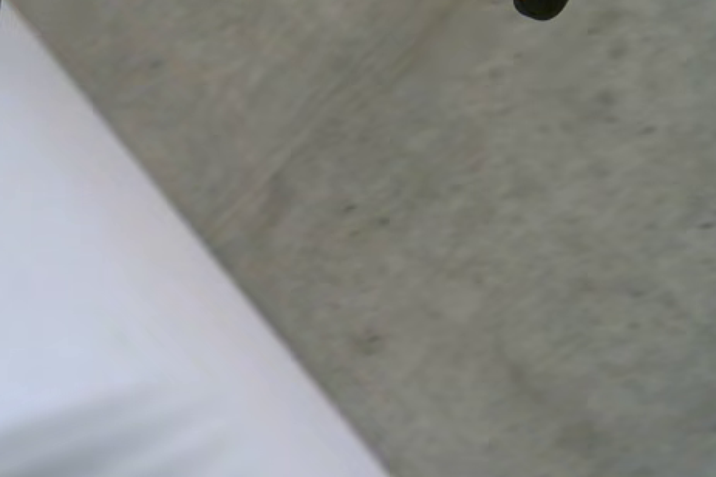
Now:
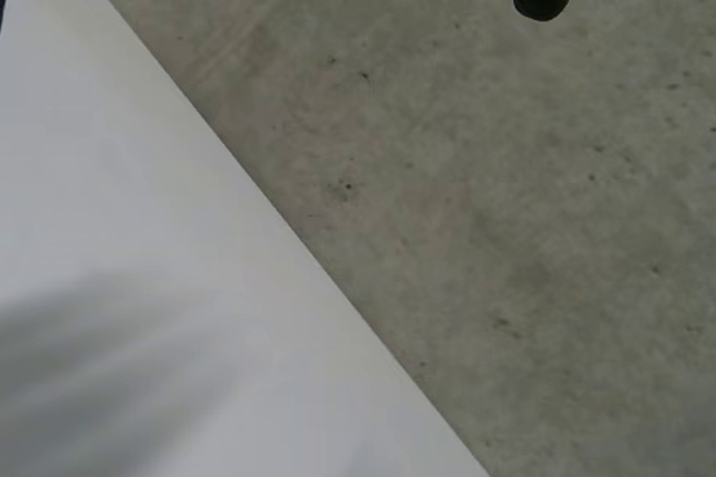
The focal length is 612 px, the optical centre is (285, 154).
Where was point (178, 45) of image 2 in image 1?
[196, 194]
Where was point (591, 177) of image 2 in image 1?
[632, 325]
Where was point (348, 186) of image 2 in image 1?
[374, 338]
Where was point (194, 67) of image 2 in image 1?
[212, 216]
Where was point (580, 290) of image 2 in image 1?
[636, 453]
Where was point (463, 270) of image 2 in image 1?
[503, 430]
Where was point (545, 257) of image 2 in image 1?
[591, 415]
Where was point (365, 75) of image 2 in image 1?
[385, 221]
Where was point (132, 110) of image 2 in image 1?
[147, 274]
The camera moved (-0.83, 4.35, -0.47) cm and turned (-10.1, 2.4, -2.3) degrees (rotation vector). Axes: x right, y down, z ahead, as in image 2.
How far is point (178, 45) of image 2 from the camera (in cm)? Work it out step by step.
Same point in image 1: (196, 194)
Lens distortion: small
Without the rotation = (196, 194) rotated by (10.1, -2.4, 2.3) degrees = (170, 82)
Shift in y = 82 - 45 = 37 px
Pixels from centre = 82 - 154 = -72 px
Depth = (focal length · move down - pixels from centre · move ahead) / shift = (612 · 4.35 - (-72) · (-0.47)) / 37 = (2662.2 - 33.84) / 37 = 2628.36 / 37 = 71.0 cm
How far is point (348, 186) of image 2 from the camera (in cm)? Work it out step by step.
Same point in image 1: (374, 338)
Lens distortion: small
Without the rotation = (374, 338) rotated by (10.1, -2.4, 2.3) degrees = (340, 227)
Shift in y = 227 - 186 = 41 px
Pixels from centre = 227 - 154 = 73 px
Depth = (focal length · move down - pixels from centre · move ahead) / shift = (612 · 4.35 - 73 · (-0.47)) / 41 = (2662.2 - (-34.31)) / 41 = 2696.51 / 41 = 65.8 cm
